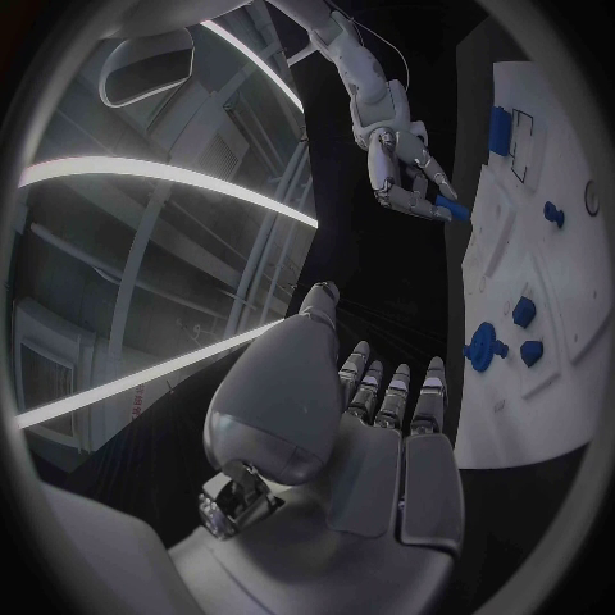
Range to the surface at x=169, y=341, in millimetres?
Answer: That's 2093 mm.
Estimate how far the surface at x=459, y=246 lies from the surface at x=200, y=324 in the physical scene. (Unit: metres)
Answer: It's about 3.053 m.
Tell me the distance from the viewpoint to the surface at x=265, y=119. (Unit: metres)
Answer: The depth is 2.173 m.
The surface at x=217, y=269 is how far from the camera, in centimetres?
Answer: Close to 245.6 cm.
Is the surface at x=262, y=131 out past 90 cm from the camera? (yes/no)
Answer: Yes.
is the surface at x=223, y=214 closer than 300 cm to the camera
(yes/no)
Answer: Yes.
